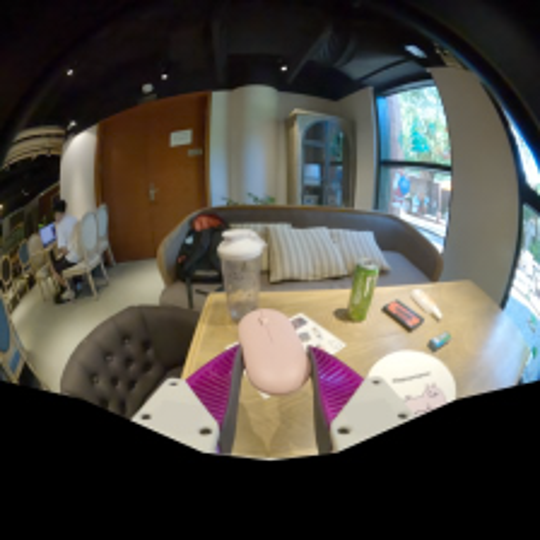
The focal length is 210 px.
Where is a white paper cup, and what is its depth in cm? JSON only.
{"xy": [242, 261], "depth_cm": 41.7}
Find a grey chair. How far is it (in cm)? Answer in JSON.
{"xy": [121, 357], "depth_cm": 48.2}
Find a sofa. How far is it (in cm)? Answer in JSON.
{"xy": [297, 218], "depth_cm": 151.6}
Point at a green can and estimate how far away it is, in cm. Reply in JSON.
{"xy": [362, 290], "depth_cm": 45.7}
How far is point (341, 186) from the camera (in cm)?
264.7
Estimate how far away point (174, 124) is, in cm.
224.0
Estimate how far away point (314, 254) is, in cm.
123.9
